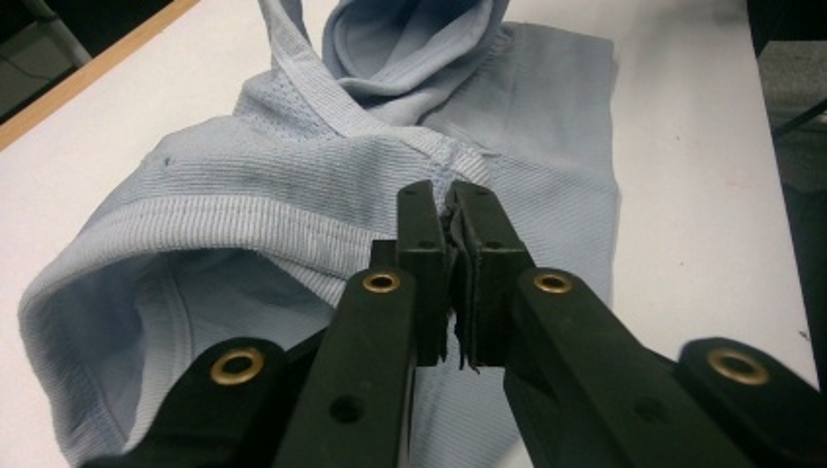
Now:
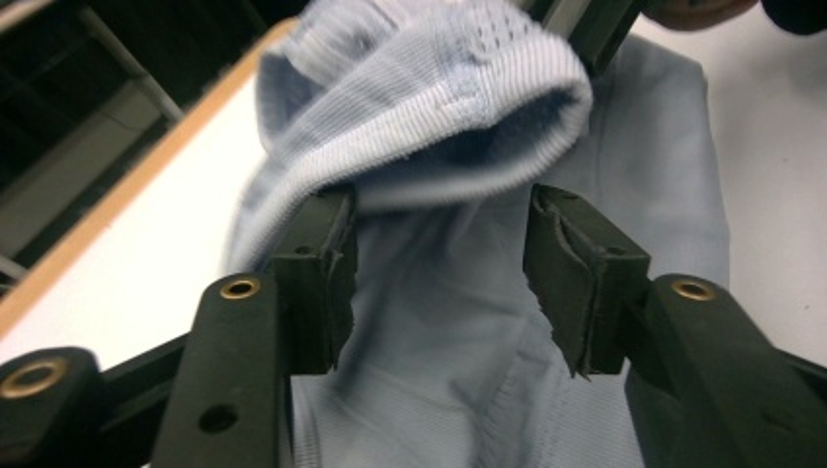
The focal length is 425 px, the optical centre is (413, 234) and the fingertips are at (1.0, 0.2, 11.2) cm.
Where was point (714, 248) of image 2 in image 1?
[604, 201]
